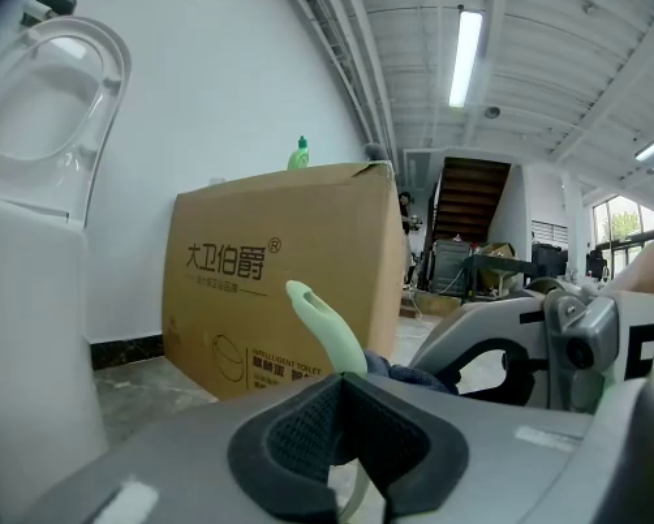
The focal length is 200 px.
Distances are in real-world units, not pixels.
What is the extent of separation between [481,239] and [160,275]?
500.6 centimetres

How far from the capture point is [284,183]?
436 mm

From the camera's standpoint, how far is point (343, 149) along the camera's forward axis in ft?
6.91

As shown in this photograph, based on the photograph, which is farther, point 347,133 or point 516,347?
point 347,133

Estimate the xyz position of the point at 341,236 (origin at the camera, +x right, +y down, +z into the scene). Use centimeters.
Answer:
(2.8, -4.8, 36.8)

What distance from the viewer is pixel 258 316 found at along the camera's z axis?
16.69 inches

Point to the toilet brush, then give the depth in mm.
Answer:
[323, 323], 110 mm

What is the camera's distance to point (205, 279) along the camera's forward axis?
514 mm

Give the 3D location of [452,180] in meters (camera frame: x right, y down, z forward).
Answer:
(2.339, -1.581, 3.180)

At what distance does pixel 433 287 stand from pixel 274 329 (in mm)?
2787

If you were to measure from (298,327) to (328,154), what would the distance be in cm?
185.6

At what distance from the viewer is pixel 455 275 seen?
250.5 centimetres

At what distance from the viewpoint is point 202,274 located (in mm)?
521

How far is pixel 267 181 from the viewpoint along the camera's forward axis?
0.46 m

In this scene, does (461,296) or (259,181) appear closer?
(259,181)

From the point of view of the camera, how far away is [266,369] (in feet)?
1.33

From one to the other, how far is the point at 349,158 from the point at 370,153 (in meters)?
2.19

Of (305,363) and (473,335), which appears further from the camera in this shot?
(305,363)
